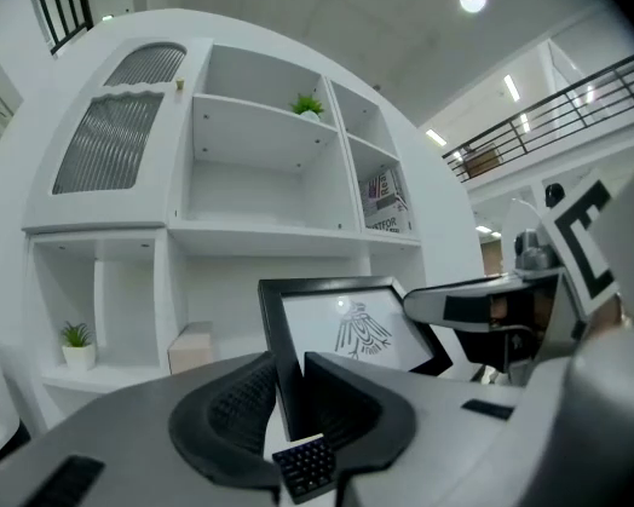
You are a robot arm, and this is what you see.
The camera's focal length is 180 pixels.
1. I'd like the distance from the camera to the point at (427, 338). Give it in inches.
It's about 6.2 in away.
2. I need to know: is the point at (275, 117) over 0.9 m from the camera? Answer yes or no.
no
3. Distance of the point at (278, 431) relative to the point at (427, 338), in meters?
About 0.497 m.
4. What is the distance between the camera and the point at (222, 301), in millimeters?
I'd say 502 mm.
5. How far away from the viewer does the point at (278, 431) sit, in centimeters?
36.6 cm.
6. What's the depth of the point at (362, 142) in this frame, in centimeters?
Approximately 53.4 cm.
